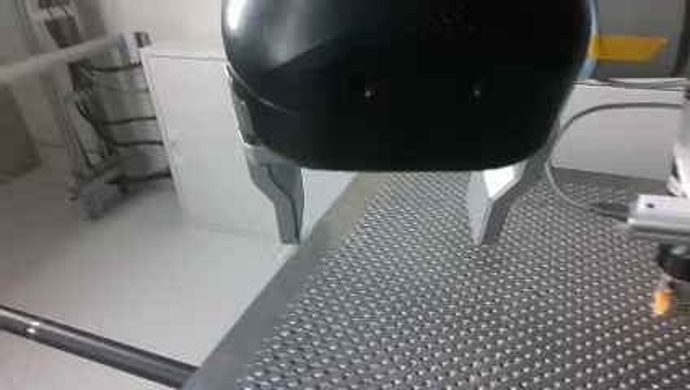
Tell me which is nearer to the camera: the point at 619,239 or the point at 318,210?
the point at 619,239

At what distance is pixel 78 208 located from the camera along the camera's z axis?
7.390ft

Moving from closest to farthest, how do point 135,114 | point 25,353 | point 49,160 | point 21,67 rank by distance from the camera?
point 25,353, point 21,67, point 135,114, point 49,160

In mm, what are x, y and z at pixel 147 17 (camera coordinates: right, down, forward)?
(-832, -793, 2032)

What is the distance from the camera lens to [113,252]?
1938mm

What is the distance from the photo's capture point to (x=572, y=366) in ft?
1.687

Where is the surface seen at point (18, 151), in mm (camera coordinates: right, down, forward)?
(-1696, -299, 2532)

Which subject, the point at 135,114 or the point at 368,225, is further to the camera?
the point at 135,114

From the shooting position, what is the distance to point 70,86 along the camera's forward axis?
7.026 ft

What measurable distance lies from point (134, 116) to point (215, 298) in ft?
3.406

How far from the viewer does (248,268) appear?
1.802 metres

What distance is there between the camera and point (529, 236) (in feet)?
2.367

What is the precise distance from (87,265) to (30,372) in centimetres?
49.0

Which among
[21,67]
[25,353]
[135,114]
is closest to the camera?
[25,353]

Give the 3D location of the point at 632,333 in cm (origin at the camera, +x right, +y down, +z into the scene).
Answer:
(31.2, 13.7, 55.0)

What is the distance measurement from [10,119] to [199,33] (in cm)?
122.6

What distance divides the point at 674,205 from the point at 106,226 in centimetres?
215.1

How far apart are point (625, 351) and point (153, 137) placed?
2.139m

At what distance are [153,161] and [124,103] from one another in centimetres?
28.6

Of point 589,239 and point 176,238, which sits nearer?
point 589,239

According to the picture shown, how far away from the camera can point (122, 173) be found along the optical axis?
2.359 metres

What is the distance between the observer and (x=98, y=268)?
1852mm

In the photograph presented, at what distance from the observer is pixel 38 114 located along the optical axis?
7.869ft
